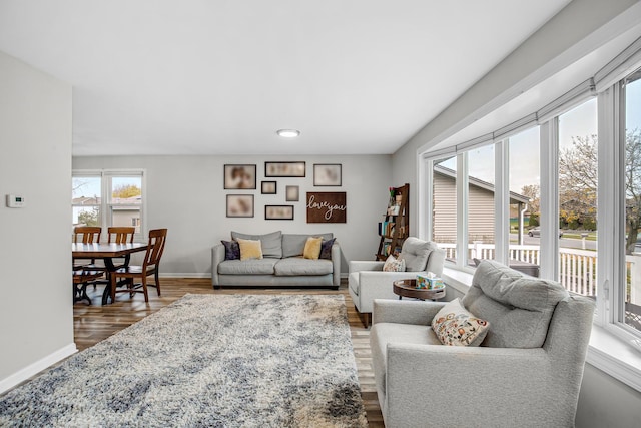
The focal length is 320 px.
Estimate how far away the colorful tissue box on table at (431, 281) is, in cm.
279.5
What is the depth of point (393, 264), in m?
3.789
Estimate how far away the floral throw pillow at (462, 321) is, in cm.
180.3
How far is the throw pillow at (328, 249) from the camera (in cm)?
547.7
